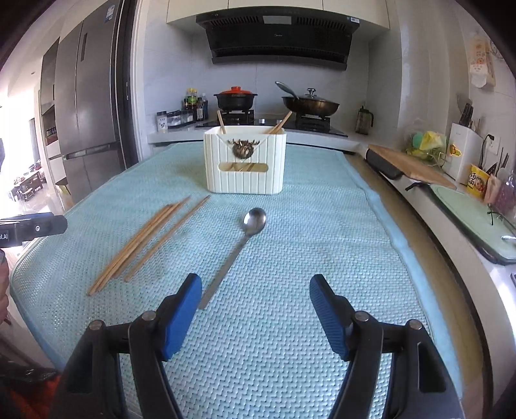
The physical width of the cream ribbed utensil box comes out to 6.1 inches.
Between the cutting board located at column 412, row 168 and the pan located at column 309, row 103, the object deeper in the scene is the pan.
